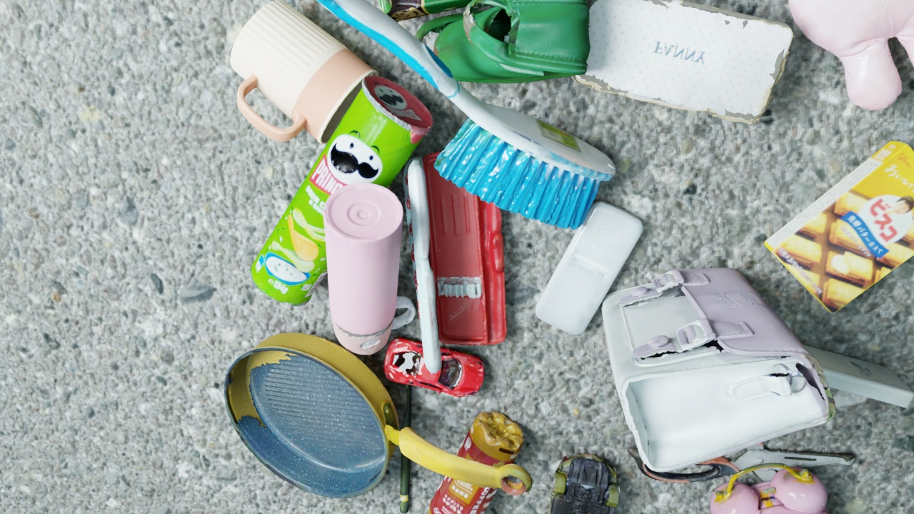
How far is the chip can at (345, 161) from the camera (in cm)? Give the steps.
Opposite edges: (405, 89), (278, 301)
Physical span parallel to the image plane ~ 23.2 cm
Span in pixels = sqrt((405 - 278)**2 + (301 - 89)**2) = 247 px
Focal length ~ 660 px
Depth = focal length * physical span / span in pixels = 660 * 23.2 / 247 = 62.0 cm
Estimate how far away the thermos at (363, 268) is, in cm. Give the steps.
Opposite edges: (355, 183), (375, 352)
Physical span parallel to the image plane ~ 16.0 cm
Span in pixels = sqrt((375 - 355)**2 + (352 - 183)**2) = 170 px
Depth = focal length * physical span / span in pixels = 660 * 16.0 / 170 = 62.1 cm
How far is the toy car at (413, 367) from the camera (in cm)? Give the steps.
Opposite edges: (385, 357), (483, 380)
Physical span parallel to the image plane ~ 10.6 cm
Span in pixels = sqrt((483 - 385)**2 + (380 - 357)**2) = 101 px
Depth = focal length * physical span / span in pixels = 660 * 10.6 / 101 = 69.3 cm
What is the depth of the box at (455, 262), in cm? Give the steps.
Opposite edges: (414, 157), (439, 368)
Physical span parallel to the image plane ~ 20.1 cm
Span in pixels = sqrt((439 - 414)**2 + (368 - 157)**2) = 212 px
Depth = focal length * physical span / span in pixels = 660 * 20.1 / 212 = 62.6 cm
